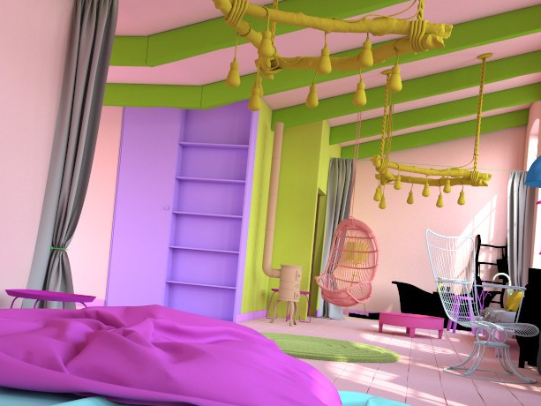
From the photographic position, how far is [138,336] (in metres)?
2.87

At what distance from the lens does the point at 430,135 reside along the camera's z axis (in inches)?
599

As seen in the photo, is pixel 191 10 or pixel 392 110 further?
pixel 392 110

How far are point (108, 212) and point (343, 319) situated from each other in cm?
472

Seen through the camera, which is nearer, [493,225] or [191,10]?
[191,10]

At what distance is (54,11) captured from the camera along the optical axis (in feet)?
19.1

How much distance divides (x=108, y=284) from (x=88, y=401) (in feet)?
26.8

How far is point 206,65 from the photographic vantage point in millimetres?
9023

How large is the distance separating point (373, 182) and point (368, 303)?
2350mm

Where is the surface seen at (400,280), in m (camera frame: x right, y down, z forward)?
(2.47, 1.49, 15.23)

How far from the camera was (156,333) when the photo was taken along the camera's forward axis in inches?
131

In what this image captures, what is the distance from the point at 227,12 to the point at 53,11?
146 cm

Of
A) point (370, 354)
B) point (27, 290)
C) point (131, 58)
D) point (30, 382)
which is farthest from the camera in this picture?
point (131, 58)

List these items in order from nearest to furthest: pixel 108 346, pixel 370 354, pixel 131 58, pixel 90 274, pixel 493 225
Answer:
pixel 108 346, pixel 370 354, pixel 131 58, pixel 90 274, pixel 493 225

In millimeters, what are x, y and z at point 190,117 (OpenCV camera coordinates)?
(-1112, -1174, 10825)

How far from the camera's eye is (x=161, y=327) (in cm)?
335

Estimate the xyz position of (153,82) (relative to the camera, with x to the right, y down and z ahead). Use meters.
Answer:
(-1.47, -1.50, 9.76)

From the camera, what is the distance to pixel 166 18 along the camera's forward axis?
7.41 metres

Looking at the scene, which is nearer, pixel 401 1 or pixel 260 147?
pixel 401 1

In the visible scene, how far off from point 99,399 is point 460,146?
1345 cm

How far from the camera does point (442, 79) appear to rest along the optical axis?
443 inches

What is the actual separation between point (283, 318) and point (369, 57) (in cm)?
742

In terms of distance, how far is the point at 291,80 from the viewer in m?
9.55
